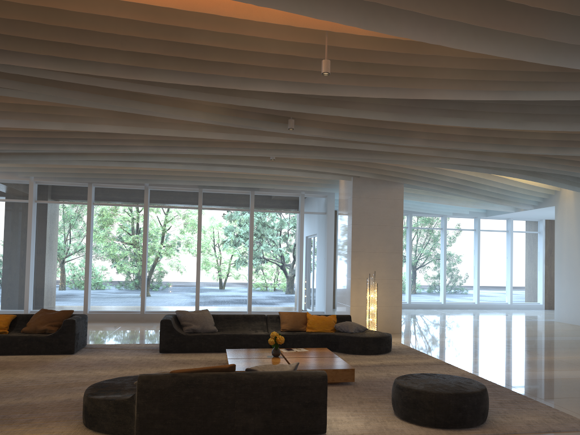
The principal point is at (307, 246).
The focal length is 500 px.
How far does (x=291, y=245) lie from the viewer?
13962 millimetres

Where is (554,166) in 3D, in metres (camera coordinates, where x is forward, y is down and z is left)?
(9.70, -1.54, -4.77)

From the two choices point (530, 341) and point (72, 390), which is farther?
point (530, 341)

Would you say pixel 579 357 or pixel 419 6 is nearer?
pixel 419 6

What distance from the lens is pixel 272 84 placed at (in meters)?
5.66

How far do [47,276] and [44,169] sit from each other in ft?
8.82

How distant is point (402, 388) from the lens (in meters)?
5.07

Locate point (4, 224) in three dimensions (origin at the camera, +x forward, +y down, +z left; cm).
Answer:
(1258, -55, 758)

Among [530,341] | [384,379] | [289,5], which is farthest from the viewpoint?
[530,341]

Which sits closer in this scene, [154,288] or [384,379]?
[384,379]

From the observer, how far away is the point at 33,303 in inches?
498

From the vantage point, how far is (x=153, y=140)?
8.80 m

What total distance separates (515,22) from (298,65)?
218cm

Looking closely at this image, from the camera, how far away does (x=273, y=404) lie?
4.45 metres

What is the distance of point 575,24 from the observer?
4482mm

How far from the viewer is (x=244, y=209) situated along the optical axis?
538 inches

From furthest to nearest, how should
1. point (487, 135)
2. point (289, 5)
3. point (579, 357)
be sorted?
point (579, 357) → point (487, 135) → point (289, 5)

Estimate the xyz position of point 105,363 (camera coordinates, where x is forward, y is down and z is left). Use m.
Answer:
(7.50, 1.75, 3.02)

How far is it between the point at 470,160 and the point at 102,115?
21.1 feet

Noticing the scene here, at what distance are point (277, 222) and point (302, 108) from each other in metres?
7.63

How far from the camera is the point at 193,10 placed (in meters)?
4.71

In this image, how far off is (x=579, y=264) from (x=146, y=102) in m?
12.8

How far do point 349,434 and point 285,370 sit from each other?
2.73 ft
